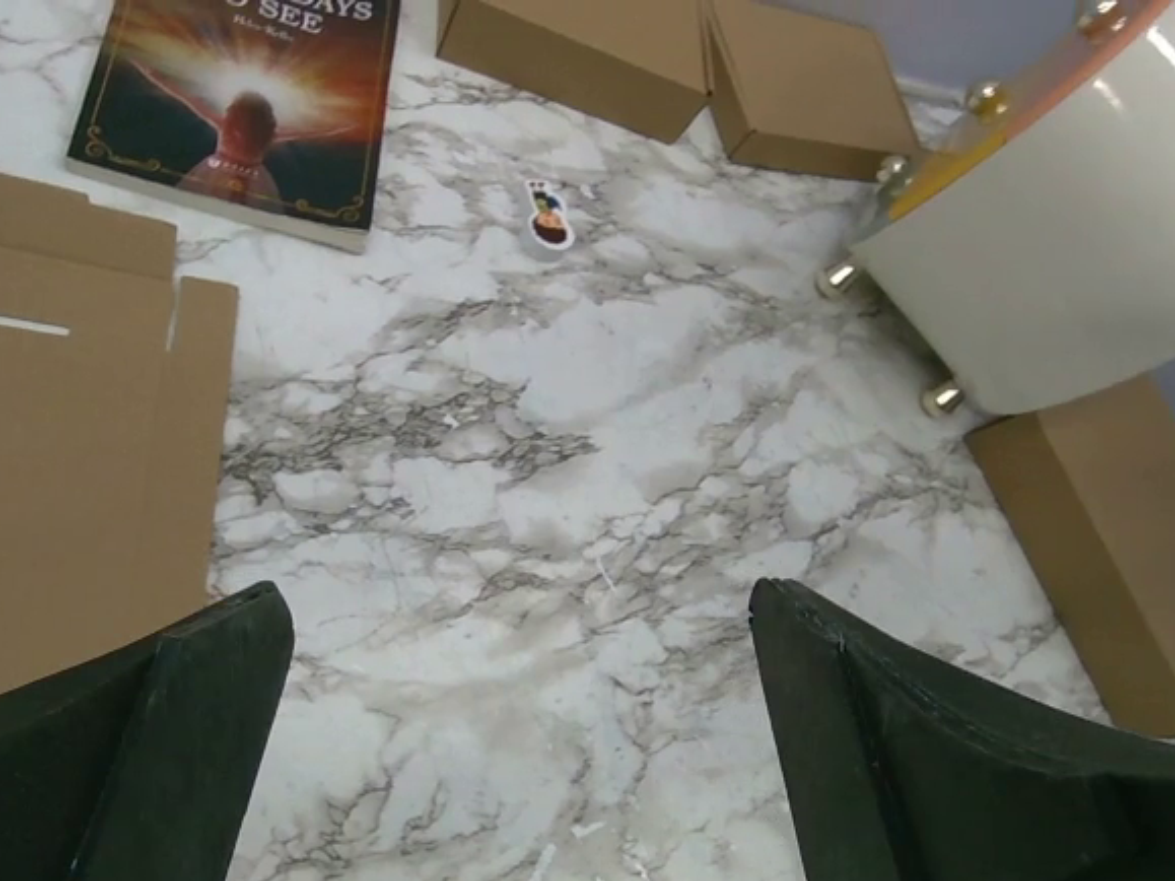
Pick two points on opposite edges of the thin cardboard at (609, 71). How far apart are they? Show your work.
Physical size ≈ 15.5 cm
Edges: (475, 71), (703, 71)
Apparent size = 703 − 475 = 228 px
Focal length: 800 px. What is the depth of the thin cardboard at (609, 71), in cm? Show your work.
Depth = focal length × physical size ÷ apparent size = 800 × 15.5 ÷ 228 = 54.4 cm
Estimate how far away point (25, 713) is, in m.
0.084
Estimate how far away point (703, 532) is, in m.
0.488
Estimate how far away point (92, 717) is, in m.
0.085
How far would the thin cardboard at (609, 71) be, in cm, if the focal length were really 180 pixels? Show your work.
Depth = focal length × physical size ÷ apparent size = 180 × 15.5 ÷ 228 = 12.2 cm
